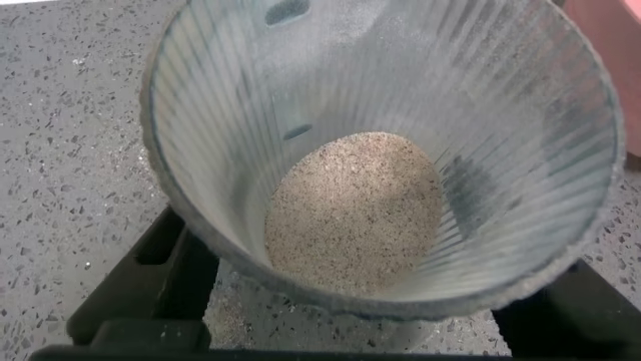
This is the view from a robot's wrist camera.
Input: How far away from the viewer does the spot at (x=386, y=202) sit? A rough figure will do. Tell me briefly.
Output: Around 6 inches.
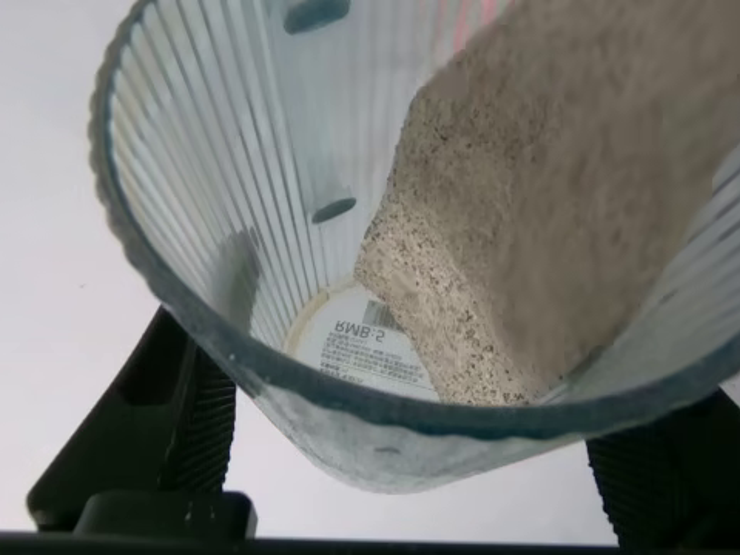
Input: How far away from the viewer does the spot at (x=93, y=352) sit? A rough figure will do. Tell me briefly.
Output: Around 16 inches.
